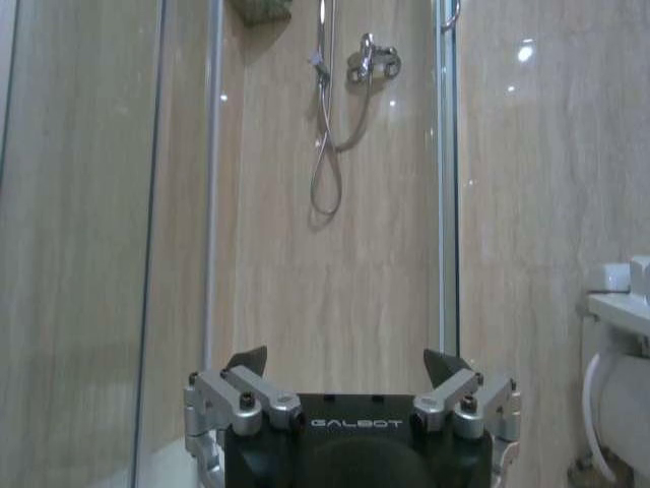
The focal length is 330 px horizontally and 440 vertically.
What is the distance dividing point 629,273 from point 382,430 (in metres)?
1.078

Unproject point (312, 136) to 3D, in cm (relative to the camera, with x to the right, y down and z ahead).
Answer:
(-8.1, -34.9, 139.8)

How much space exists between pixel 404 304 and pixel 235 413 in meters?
1.136

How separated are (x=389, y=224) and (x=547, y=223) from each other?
21.16 inches

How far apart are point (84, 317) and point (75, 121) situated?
1.176 ft

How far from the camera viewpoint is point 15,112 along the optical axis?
66.1cm

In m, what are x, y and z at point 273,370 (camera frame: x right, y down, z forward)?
(-0.232, 0.370, 1.329)

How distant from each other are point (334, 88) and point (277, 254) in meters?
0.572

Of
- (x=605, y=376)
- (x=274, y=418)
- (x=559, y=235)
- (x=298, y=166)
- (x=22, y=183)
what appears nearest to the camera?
(x=274, y=418)

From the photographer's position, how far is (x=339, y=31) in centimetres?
140.9

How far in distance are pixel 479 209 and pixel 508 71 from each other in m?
0.403

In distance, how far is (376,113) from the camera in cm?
134.0

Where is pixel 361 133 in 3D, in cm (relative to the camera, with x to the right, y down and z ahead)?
(12.0, -34.5, 134.7)

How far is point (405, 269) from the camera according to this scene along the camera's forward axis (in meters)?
1.245

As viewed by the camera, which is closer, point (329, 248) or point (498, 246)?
point (498, 246)

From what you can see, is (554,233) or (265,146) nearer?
(554,233)

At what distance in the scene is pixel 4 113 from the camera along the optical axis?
0.652 meters

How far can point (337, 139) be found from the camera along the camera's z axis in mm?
1368

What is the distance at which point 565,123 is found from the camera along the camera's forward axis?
1152 mm

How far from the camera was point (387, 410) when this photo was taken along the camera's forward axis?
14.4cm

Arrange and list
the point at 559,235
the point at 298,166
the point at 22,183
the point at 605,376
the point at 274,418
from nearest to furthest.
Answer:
the point at 274,418, the point at 22,183, the point at 605,376, the point at 559,235, the point at 298,166

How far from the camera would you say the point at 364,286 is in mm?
1276

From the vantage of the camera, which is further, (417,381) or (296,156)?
(296,156)
